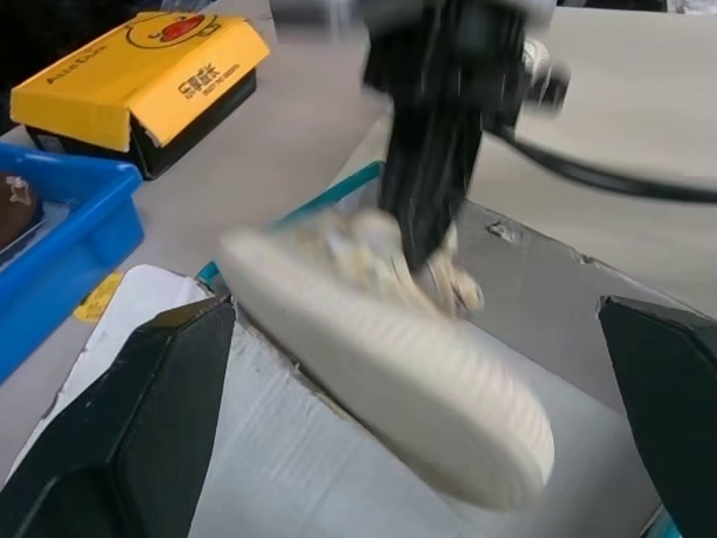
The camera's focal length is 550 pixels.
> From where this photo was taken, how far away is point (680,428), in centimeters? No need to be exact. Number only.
7
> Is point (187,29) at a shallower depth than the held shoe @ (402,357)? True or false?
False
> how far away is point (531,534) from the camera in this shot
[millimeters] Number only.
233
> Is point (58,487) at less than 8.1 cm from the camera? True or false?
True
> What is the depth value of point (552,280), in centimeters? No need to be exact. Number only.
26
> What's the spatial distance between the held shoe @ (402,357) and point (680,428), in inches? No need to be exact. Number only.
4
